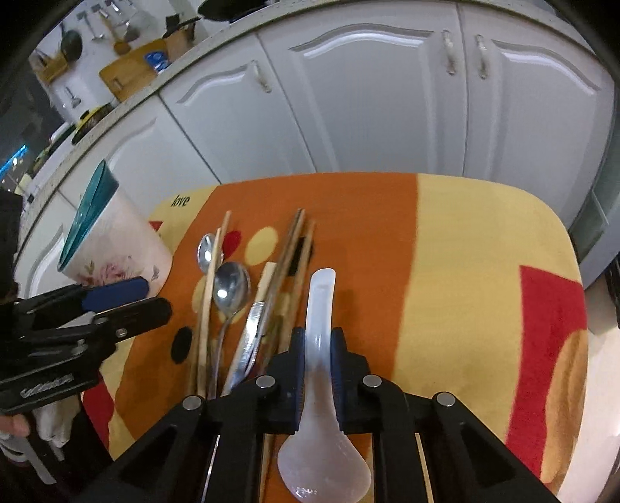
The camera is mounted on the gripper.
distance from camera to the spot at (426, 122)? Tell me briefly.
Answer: The range from the camera to the spot at (426, 122) is 43.7cm.
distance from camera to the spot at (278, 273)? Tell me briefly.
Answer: The range from the camera to the spot at (278, 273) is 17.8cm.
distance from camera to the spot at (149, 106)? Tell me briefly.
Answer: The range from the camera to the spot at (149, 106) is 51.3cm.
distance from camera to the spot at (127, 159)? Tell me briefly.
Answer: The range from the camera to the spot at (127, 159) is 52.0cm.
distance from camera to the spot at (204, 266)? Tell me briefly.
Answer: The range from the camera to the spot at (204, 266) is 21.3cm.
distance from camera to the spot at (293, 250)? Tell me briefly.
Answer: The range from the camera to the spot at (293, 250) is 18.8cm.
